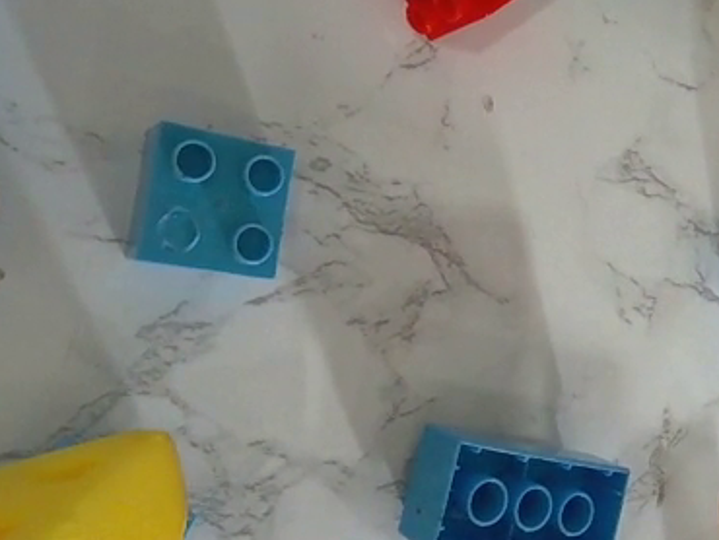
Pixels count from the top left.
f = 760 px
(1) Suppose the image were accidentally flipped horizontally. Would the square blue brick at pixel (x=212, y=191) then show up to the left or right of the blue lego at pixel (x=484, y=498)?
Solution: Right.
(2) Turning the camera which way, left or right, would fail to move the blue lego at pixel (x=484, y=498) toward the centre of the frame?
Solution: Left.
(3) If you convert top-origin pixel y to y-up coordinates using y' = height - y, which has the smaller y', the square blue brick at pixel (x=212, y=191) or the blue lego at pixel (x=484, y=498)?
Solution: The blue lego.
